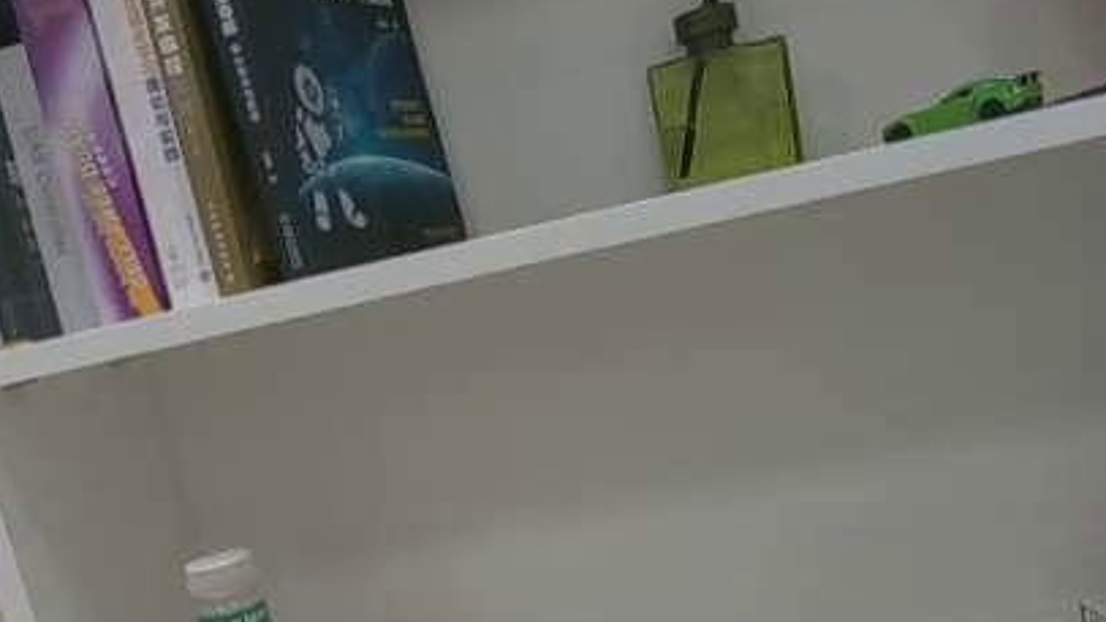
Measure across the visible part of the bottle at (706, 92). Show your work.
True size ≈ 8.6 cm
Edges: (652, 102), (789, 79)
Size in the image = sqrt((789 - 652)^2 + (102 - 79)^2) = 139 px
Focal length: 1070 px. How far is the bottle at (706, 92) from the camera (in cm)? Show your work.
Distance = focal length * true size / size in the image = 1070 * 8.6 / 139 = 66.2 cm
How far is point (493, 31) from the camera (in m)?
0.715
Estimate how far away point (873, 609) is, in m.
0.771
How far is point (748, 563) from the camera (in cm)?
77.4
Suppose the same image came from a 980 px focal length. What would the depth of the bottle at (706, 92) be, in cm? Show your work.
Distance = focal length * true size / size in the image = 980 * 8.6 / 139 = 60.6 cm
